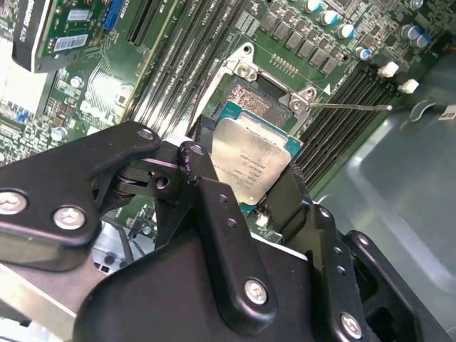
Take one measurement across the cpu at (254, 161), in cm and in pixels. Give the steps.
Physical span: about 4.3 cm
Edge pixels: (214, 129), (276, 179)
Apparent span = sqrt((276 - 214)^2 + (179 - 129)^2) = 80 px
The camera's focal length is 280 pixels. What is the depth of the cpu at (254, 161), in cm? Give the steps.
Depth = focal length * physical span / apparent span = 280 * 4.3 / 80 = 15.1 cm
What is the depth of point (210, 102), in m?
0.210
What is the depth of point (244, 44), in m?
0.191
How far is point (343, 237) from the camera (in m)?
0.116
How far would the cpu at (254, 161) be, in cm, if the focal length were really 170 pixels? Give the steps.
Depth = focal length * physical span / apparent span = 170 * 4.3 / 80 = 9.1 cm
